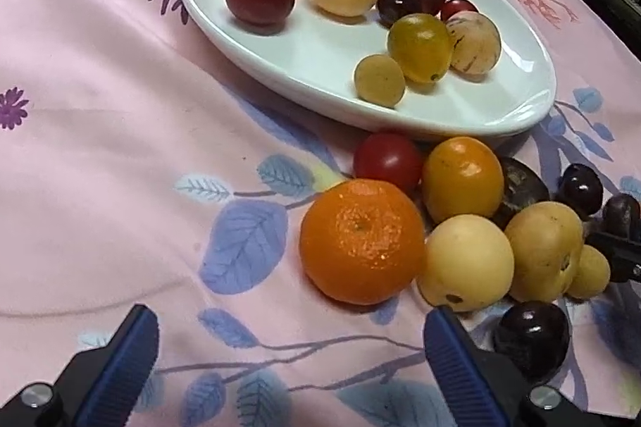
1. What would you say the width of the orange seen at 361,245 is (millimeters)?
44 mm
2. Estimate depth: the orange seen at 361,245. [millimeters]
141 mm
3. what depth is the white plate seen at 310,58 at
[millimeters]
238 mm
